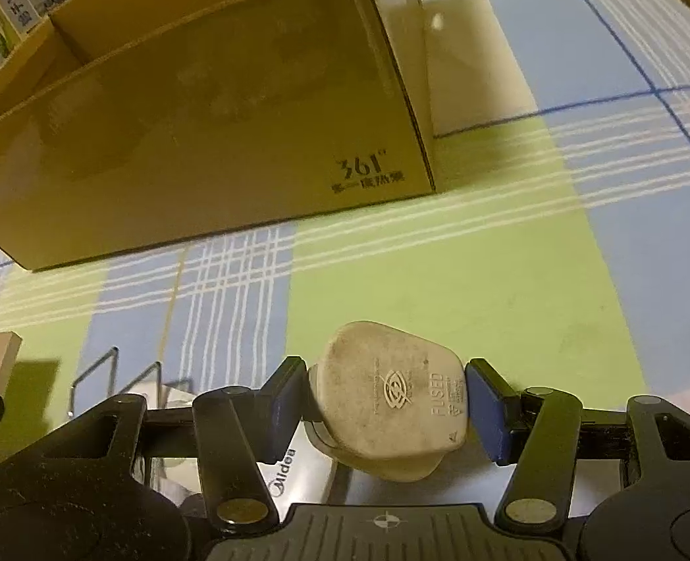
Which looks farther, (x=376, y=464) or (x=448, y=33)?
(x=448, y=33)

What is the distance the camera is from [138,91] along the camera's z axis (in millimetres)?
195

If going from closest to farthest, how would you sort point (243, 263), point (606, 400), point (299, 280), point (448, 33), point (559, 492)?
point (559, 492) → point (606, 400) → point (299, 280) → point (243, 263) → point (448, 33)

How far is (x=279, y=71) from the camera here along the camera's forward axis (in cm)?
18.6

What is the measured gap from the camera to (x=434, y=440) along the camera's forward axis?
125 mm

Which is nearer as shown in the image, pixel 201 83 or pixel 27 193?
pixel 201 83

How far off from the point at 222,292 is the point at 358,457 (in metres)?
0.16

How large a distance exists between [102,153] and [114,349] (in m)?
0.11

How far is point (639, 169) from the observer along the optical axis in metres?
0.21

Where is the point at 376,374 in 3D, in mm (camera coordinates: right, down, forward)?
(8, 25, 129)

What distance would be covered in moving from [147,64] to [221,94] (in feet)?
0.12

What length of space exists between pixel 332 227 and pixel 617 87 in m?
0.19

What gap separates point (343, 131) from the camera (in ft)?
0.70

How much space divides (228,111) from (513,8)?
10.02 inches

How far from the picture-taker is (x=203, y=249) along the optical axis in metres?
0.28

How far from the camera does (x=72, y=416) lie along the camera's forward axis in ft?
0.81

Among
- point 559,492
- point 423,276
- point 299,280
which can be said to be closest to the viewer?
point 559,492

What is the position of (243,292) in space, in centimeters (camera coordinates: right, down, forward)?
(-5.3, 0.7, 25.3)

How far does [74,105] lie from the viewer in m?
0.20

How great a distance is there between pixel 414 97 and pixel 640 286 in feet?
0.43

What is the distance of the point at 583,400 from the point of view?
163 millimetres

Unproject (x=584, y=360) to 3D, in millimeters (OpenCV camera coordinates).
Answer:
(91, 32, 171)

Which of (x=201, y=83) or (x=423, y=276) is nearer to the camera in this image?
(x=201, y=83)
